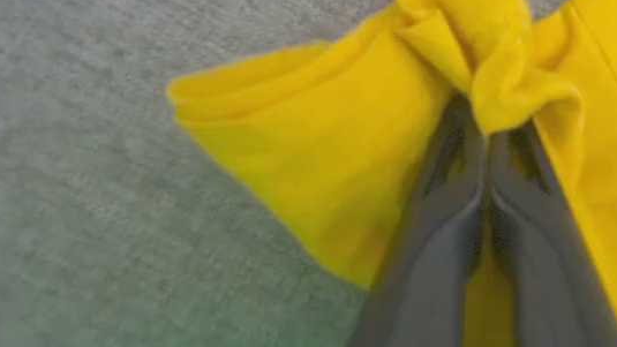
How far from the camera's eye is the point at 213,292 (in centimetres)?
10.0

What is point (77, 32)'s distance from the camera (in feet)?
0.336

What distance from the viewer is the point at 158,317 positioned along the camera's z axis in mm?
101

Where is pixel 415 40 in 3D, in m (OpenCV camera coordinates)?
(0.017, -0.022, 0.092)

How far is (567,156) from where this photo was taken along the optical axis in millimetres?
95

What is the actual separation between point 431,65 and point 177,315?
56mm

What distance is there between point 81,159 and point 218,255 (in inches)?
1.04

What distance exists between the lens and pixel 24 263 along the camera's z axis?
10.1cm

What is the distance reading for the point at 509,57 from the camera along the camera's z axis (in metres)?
0.087

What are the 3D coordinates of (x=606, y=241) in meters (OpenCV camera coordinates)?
(0.055, 0.014, 0.099)

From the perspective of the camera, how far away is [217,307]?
10.0 cm

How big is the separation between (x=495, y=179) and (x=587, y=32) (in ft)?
0.143

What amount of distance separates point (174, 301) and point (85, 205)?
20 mm

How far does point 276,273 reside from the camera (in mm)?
100

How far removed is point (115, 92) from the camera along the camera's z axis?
102mm

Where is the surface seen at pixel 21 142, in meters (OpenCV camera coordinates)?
(-0.044, -0.006, 0.102)

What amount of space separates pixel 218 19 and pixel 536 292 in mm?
69

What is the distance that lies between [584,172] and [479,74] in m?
0.030
